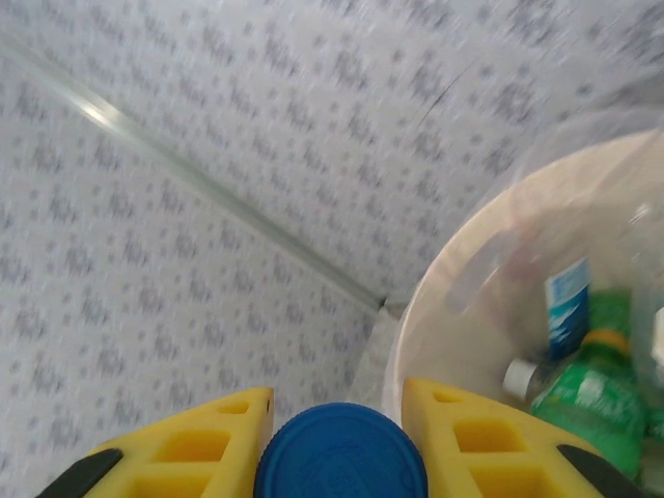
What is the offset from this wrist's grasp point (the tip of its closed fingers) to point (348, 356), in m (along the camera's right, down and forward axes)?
(0.032, 0.205, 0.819)

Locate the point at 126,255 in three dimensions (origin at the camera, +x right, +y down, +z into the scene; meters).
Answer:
(-0.359, 0.011, 0.699)

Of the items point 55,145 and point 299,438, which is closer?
point 299,438

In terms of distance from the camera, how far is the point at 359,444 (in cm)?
7.1

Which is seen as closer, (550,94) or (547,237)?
(547,237)

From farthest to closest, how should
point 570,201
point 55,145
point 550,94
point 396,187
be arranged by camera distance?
point 55,145 > point 396,187 > point 550,94 > point 570,201

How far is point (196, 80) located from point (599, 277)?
538mm

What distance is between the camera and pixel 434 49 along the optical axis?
0.383m

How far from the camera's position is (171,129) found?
0.693 metres

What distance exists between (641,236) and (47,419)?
2.511ft

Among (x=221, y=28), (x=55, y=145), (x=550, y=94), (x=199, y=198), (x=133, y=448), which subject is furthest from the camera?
(x=199, y=198)

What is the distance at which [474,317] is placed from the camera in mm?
362

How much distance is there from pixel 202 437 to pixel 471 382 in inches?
12.81

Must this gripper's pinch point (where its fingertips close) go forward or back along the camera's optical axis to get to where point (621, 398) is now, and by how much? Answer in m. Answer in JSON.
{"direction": "forward", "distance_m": 0.156}

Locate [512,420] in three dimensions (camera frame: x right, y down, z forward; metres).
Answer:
(0.031, 0.030, 0.070)

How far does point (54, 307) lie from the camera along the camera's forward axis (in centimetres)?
63.1

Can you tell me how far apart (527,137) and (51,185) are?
0.704 m

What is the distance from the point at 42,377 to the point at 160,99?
0.462 metres

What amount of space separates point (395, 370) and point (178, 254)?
22.03 inches

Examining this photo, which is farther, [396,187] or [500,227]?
[396,187]

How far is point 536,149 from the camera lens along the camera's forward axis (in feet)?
1.007

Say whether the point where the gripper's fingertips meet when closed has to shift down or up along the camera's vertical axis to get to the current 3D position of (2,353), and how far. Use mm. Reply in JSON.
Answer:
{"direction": "down", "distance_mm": 117}

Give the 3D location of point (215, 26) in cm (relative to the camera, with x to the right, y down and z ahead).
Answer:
(-13.6, -25.7, 46.4)

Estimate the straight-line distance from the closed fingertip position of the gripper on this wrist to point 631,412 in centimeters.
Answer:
24.6

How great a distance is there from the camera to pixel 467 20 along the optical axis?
0.348 m

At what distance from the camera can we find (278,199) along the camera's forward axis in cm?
75.6

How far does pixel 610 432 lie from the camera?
9.41 inches
